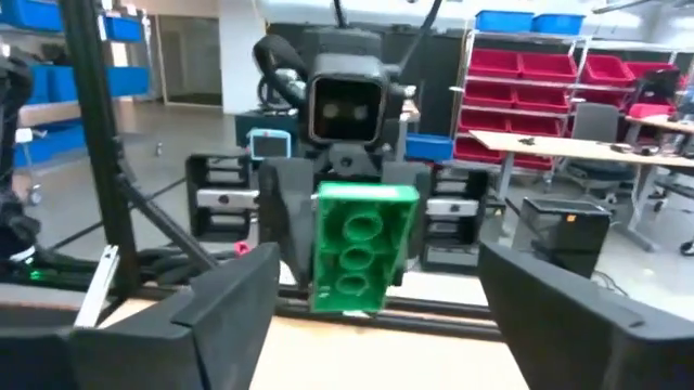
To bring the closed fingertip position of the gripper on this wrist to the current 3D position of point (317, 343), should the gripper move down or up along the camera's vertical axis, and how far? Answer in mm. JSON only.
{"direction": "down", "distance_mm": 217}

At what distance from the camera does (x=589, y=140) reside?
3.07m

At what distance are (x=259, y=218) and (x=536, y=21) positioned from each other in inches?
155.66

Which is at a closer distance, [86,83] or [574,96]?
[86,83]

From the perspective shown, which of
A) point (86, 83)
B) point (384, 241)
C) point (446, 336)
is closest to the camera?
point (384, 241)

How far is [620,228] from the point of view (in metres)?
2.99

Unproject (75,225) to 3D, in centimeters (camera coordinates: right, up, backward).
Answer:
(-198.2, -21.0, -251.1)

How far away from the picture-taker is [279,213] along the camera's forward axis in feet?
0.58

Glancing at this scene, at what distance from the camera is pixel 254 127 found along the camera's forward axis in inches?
102.13

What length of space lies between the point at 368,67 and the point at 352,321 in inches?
19.55

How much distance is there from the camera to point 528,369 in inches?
3.25

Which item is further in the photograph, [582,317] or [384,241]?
[384,241]

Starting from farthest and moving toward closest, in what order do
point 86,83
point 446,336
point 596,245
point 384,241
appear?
point 596,245
point 446,336
point 86,83
point 384,241

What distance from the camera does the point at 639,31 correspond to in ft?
11.85

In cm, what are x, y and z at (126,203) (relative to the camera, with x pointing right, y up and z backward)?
(-36.5, -1.0, -57.0)

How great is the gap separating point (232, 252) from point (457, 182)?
56.8cm

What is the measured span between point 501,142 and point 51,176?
421.6 cm

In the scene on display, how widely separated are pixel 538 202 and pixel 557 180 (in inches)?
66.26

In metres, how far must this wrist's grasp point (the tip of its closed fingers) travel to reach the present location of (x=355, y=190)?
0.02

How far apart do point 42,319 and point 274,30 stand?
428.4 centimetres

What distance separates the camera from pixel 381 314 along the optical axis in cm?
60.9

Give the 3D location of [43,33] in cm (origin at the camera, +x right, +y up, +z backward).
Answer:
(-253.2, 136.3, -287.9)

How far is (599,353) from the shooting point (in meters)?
0.06

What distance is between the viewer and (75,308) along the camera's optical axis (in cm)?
60.0

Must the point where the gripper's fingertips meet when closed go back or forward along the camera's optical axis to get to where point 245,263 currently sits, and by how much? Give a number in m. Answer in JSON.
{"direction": "back", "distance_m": 0.023}

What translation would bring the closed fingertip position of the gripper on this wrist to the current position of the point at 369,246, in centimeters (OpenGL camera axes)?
(-0.3, 0.1, -1.4)

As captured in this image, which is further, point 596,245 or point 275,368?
point 596,245
